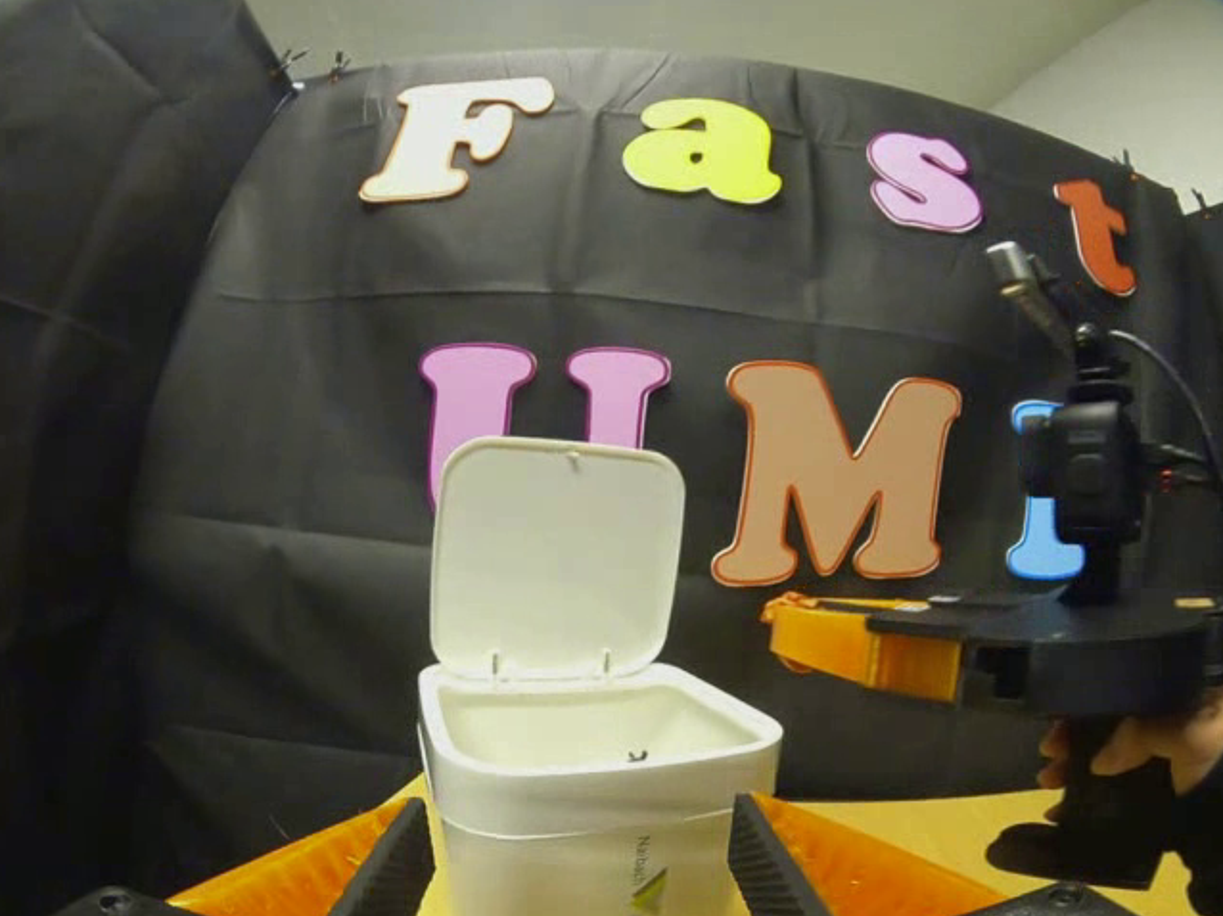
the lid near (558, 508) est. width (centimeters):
19
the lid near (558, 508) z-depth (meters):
0.44
